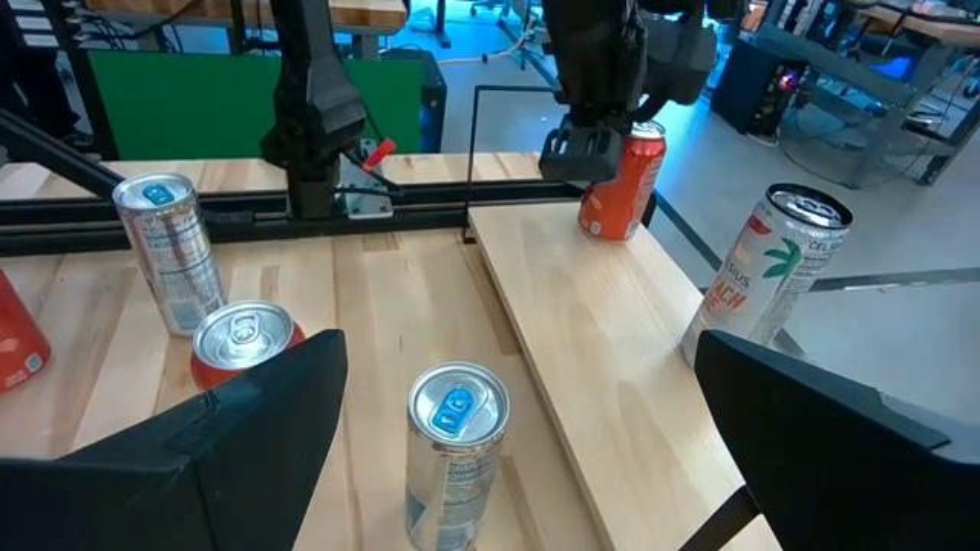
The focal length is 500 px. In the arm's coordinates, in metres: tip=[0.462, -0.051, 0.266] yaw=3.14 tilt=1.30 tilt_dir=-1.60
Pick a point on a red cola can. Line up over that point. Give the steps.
Red cola can: at (247, 331)
Going straight down, the gripper lands: below the image
Gap right in the image ≈ -0.139 m
Gap up in the image ≈ 0.136 m
Image right, in the arm's axes = (cos(yaw), sin(yaw)) = (cos(3.14), sin(3.14)) = (-1.000, 0.002)
Image up, in the arm's axes = (-sin(yaw), cos(yaw)) = (-0.002, -1.000)
Move = gap right · image right + gap up · image up = -0.139 · (-1.000, 0.002) + 0.136 · (-0.002, -1.000) = (0.139, -0.136) m
Target = tip + move = (0.462, -0.051) + (0.139, -0.136) = (0.601, -0.187) m
Distance to move = √(0.139² + (-0.136)²) = 0.194 m
Already lined up (within 0.02 m)? 0.194 ≥ 0.02, so no
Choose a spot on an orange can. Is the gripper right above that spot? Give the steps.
Orange can: at (614, 199)
Going straight down, the gripper lands: below the image
Gap right in the image ≈ 0.134 m
Gap up in the image ≈ 0.379 m
Image right, in the arm's axes = (cos(yaw), sin(yaw)) = (cos(3.14), sin(3.14)) = (-1.000, 0.002)
Image up, in the arm's axes = (-sin(yaw), cos(yaw)) = (-0.002, -1.000)
Move = gap right · image right + gap up · image up = 0.134 · (-1.000, 0.002) + 0.379 · (-0.002, -1.000) = (-0.135, -0.379) m
Target = tip + move = (0.462, -0.051) + (-0.135, -0.379) = (0.327, -0.430) m
Distance to move = √((-0.135)² + (-0.379)²) = 0.402 m
Lined up (within 0.02 m)? 0.402 ≥ 0.02, so no
